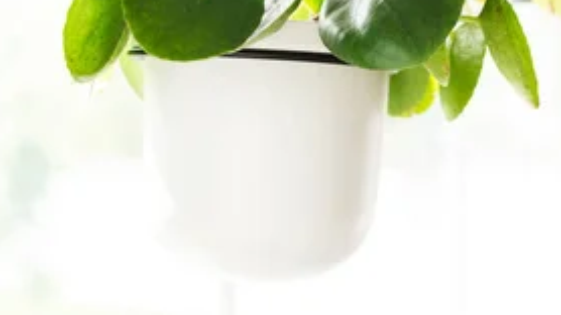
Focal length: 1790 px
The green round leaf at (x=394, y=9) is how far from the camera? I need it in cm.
102.9 centimetres

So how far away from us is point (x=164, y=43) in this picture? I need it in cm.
101.5 centimetres

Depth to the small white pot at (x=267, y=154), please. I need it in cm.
110.1 centimetres

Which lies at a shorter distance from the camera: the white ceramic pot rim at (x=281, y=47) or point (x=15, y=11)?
the white ceramic pot rim at (x=281, y=47)

